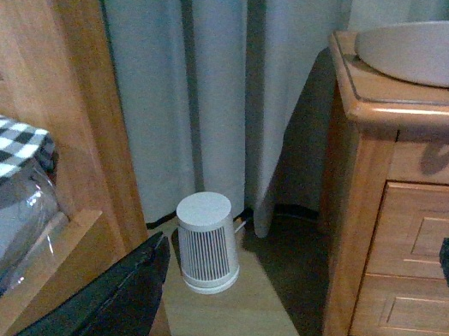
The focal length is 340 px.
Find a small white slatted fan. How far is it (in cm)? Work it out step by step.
Location: (207, 241)
Edge pixels: (200, 192), (213, 293)
Apparent size = √((213 - 200)² + (293 - 192)²) = 102 px
Actual size ≈ 22.9 cm
Distance = focal length × actual size / apparent size = 340 × 22.9 / 102 = 76.3 cm
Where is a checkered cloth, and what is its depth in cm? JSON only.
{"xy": [21, 141], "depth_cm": 27.3}
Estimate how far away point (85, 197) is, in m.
0.336
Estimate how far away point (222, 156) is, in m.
0.763
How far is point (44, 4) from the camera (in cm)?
24.7
